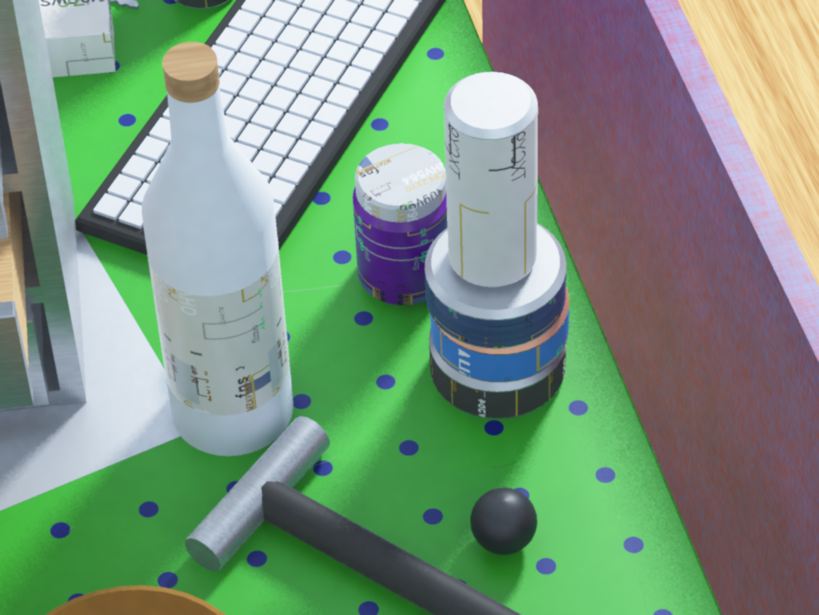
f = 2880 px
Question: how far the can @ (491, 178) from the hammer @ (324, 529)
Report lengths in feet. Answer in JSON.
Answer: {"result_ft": 0.8}

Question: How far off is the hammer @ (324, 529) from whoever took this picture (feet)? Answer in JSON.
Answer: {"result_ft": 5.6}

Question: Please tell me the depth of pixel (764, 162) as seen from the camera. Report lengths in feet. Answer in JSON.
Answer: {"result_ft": 9.1}

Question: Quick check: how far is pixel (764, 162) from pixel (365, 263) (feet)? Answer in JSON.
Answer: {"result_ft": 3.3}

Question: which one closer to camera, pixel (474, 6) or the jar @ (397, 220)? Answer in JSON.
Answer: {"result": "jar @ (397, 220)"}

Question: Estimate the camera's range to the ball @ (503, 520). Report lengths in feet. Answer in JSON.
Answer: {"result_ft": 5.5}

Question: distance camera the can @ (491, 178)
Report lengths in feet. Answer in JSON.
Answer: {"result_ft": 5.4}

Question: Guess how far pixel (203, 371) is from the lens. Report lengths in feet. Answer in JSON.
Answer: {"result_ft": 5.6}

